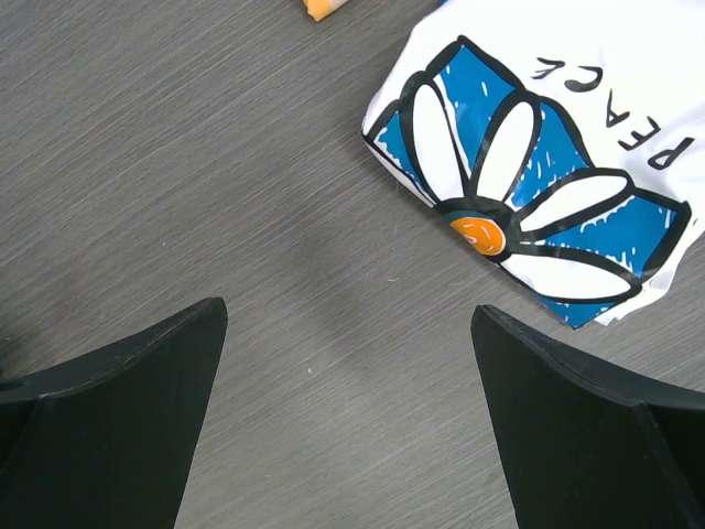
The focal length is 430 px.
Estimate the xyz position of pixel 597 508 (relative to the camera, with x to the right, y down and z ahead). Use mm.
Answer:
(44, 44, 78)

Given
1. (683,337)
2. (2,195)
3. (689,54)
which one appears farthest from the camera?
(2,195)

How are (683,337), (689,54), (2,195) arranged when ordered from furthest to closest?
1. (2,195)
2. (683,337)
3. (689,54)

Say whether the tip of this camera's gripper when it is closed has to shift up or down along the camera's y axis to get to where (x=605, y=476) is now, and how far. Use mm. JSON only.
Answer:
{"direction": "down", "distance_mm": 18}

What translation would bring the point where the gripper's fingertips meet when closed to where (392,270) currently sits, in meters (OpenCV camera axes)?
(0.032, -0.013, 0.182)

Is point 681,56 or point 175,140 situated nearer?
point 681,56

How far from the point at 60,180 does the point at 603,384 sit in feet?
1.309

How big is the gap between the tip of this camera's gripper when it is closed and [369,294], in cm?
18.4

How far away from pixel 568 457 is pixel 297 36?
338mm

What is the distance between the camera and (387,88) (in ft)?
0.874

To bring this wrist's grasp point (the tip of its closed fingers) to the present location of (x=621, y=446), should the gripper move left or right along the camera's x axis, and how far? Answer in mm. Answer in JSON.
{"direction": "right", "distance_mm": 45}

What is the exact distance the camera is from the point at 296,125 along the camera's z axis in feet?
1.093

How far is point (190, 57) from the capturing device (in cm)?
33.7

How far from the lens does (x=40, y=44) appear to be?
1.129 ft

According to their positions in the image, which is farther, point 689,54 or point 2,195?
point 2,195

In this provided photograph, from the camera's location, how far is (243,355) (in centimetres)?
33.9

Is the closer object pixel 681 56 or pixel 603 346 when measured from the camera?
pixel 681 56

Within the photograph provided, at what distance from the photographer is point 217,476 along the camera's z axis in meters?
0.342

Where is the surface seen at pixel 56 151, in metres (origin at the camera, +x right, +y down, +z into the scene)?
(-0.240, -0.091, 0.345)

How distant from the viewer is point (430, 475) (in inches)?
13.11

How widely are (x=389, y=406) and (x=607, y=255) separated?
187 mm

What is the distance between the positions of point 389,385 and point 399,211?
134mm

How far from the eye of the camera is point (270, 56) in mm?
333

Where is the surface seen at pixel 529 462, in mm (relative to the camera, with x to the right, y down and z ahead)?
(42, 48, 103)

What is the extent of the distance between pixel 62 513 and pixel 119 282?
1.001 feet

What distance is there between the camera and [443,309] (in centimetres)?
33.0

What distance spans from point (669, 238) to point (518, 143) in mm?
109
